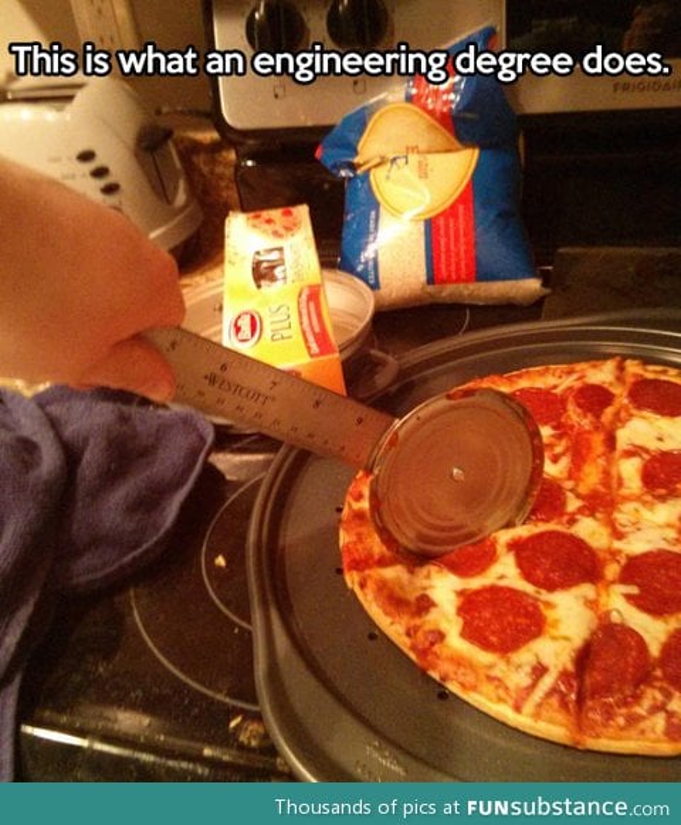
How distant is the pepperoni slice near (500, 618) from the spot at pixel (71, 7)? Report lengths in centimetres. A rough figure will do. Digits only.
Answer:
58
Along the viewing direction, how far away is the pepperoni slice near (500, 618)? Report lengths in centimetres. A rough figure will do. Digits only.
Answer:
56
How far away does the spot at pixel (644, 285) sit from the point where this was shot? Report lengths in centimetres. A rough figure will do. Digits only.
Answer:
73
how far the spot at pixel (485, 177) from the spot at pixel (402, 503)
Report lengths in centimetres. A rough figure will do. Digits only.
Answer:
28
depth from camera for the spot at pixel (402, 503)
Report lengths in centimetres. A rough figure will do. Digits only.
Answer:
57
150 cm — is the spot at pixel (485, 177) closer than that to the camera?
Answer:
Yes.
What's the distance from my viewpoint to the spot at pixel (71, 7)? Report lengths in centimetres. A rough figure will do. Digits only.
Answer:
83
